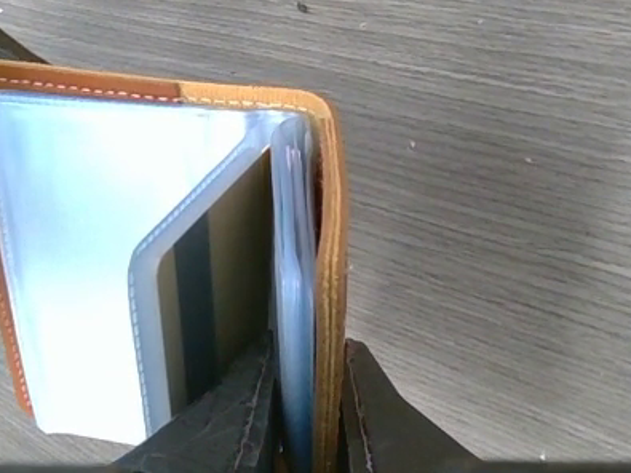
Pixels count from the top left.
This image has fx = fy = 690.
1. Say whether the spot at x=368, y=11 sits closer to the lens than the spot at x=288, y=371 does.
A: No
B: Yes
A
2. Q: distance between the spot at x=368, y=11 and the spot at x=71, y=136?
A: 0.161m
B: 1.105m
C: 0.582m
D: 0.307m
A
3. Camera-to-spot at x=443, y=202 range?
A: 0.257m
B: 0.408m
A
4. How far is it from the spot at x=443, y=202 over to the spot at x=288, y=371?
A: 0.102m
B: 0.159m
B
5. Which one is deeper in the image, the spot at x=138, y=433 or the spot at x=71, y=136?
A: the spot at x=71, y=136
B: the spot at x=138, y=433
B
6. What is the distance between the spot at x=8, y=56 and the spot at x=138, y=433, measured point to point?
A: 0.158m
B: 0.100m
B
